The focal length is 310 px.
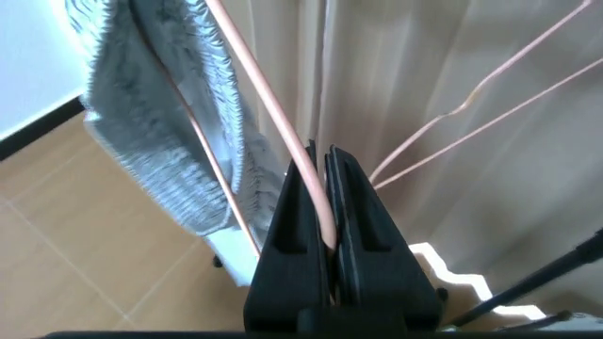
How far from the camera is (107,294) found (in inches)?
42.36

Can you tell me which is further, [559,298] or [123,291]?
[123,291]

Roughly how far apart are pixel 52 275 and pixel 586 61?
1604 millimetres

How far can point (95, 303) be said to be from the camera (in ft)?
3.481

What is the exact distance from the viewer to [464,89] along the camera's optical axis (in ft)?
2.088

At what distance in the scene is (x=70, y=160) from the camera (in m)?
1.388

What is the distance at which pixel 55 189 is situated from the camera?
1.306 m

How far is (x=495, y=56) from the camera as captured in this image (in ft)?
1.841

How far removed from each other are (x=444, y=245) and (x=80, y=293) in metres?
1.294

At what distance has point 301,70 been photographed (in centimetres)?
81.9

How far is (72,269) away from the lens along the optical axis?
1124mm

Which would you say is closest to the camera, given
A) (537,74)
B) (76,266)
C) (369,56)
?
(537,74)

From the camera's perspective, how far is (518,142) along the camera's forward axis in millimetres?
659

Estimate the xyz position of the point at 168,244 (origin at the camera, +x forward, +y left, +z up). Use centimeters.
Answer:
(116.6, 49.9, -27.6)

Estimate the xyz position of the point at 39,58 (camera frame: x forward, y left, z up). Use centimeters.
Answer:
(142.9, 122.2, 53.0)

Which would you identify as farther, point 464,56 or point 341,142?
point 341,142

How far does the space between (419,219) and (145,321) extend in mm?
985

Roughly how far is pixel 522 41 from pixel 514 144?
0.234 m

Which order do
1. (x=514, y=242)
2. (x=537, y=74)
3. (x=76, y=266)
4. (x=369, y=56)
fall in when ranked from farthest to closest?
(x=76, y=266), (x=514, y=242), (x=369, y=56), (x=537, y=74)

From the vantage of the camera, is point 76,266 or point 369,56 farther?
point 76,266

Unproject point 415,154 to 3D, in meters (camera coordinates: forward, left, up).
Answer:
(0.828, -0.312, 0.045)

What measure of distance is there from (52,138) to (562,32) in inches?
73.83

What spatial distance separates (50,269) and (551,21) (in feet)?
5.199
